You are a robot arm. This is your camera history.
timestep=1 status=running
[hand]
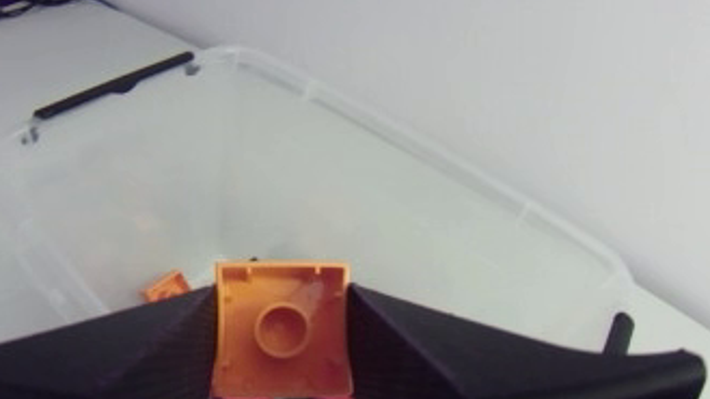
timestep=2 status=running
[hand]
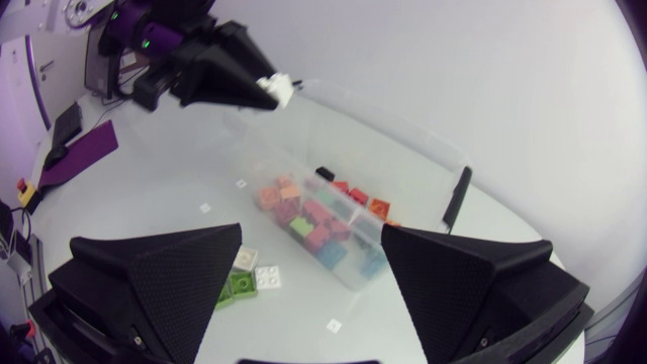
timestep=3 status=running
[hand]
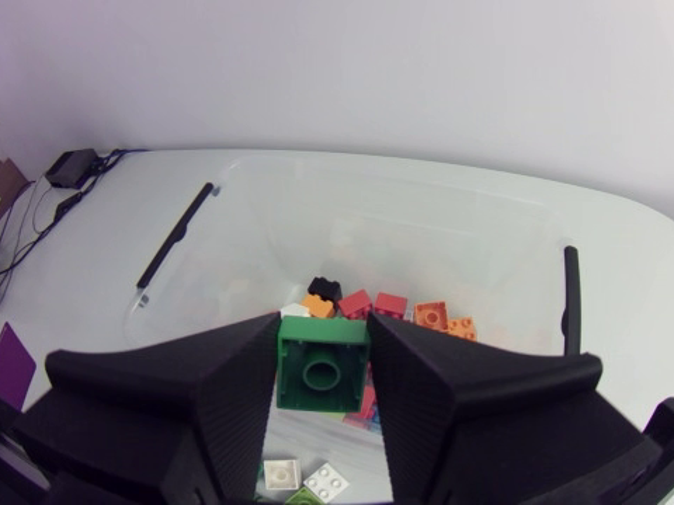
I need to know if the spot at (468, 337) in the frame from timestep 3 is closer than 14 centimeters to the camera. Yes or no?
no
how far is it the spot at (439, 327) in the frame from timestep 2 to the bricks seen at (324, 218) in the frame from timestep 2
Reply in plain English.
Between the spot at (439, 327) in the frame from timestep 2 and the bricks seen at (324, 218) in the frame from timestep 2, the distance is 18.4 centimeters.
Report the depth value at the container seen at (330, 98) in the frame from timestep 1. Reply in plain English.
The depth of the container seen at (330, 98) in the frame from timestep 1 is 27.8 centimeters.
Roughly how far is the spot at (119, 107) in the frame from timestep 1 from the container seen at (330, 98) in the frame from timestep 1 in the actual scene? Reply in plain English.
In the real scene, the spot at (119, 107) in the frame from timestep 1 and the container seen at (330, 98) in the frame from timestep 1 are separated by 12.0 centimeters, point to point.
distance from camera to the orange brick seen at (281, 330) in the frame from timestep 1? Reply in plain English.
The orange brick seen at (281, 330) in the frame from timestep 1 appears at a camera distance of 10.6 centimeters.
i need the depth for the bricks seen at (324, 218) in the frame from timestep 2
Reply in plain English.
The camera sees the bricks seen at (324, 218) in the frame from timestep 2 at a depth of 23.4 centimeters.
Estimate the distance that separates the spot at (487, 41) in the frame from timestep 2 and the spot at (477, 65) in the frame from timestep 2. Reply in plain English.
The 3D distance between the spot at (487, 41) in the frame from timestep 2 and the spot at (477, 65) in the frame from timestep 2 comes to 6.2 centimeters.
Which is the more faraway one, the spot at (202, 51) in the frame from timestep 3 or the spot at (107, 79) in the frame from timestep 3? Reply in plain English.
Of the spot at (202, 51) in the frame from timestep 3 and the spot at (107, 79) in the frame from timestep 3, the one farther from the camera is the spot at (107, 79) in the frame from timestep 3.
